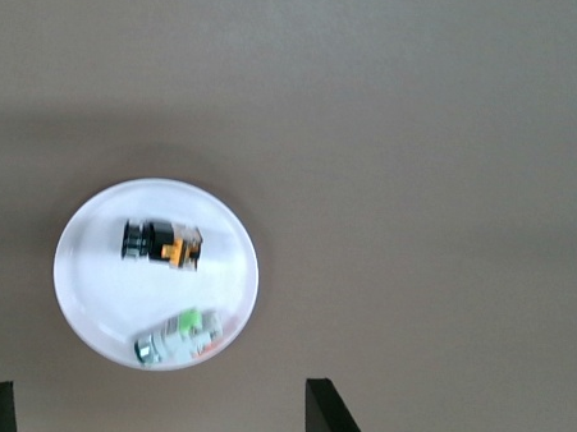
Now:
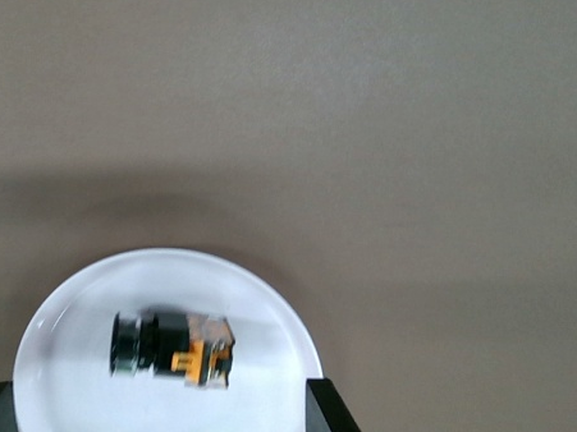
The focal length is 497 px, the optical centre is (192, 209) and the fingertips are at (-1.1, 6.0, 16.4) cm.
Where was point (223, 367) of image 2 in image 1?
[194, 256]
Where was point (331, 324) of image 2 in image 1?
[267, 236]
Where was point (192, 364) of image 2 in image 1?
[174, 254]
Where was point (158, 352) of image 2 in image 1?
[153, 244]
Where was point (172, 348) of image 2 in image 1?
[162, 242]
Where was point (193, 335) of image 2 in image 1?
[176, 236]
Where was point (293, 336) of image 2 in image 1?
[241, 243]
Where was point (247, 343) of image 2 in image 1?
[210, 245]
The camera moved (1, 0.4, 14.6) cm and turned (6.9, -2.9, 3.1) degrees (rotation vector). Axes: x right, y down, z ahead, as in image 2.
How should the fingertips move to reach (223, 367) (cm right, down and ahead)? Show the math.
Same point in image 1: (194, 256)
Lens distortion: small
With the camera's turn undone = (194, 256) rotated by (-6.9, 2.9, -3.1) degrees = (224, 317)
Shift in y = 317 − 367 = -50 px
Pixels from centre = 317 − 209 = 108 px
Depth = (focal length × move down − pixels from centre × move ahead) / shift = (497 × 0.4 − 108 × 14.6) / (-50) = (198.8 − 1576.8) / (-50) = -1378 / (-50) = 27.6 cm
Right of the camera = (x − centre x) × depth / focal length = (223 − 192) × 27.6 / 497 = 1.7 cm
Down from the camera = (y − centre y) × depth / focal length = (367 − 209) × 27.6 / 497 = 8.8 cm
Offset = (right, down, depth) − fingertips = (1.7, 8.8, 27.6) − (-1.1, 6.0, 16.4) = (2.8, 2.8, 11.2) cm
Between the fingers? no
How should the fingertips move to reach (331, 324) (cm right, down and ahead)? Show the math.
Same point in image 1: (267, 236)
Lens distortion: small
With the camera's turn undone = (267, 236) rotated by (-6.9, 2.9, -3.1) degrees = (297, 292)
Shift in x = 297 − 331 = -34 px
Pixels from centre = 297 − 192 = 105 px
Depth = (focal length × move right − pixels from centre × move ahead) / shift = (497 × 1 − 105 × 14.6) / (-34) = (497 − 1533) / (-34) = -1036 / (-34) = 30.5 cm
Right of the camera ≈ 8.7 cm
Down from the camera ≈ 7.1 cm
Offset = (right, down, depth) − fingertips = (8.7, 7.1, 30.5) − (-1.1, 6.0, 16.4) = (9.8, 1.1, 14.1) cm
Between the fingers? no
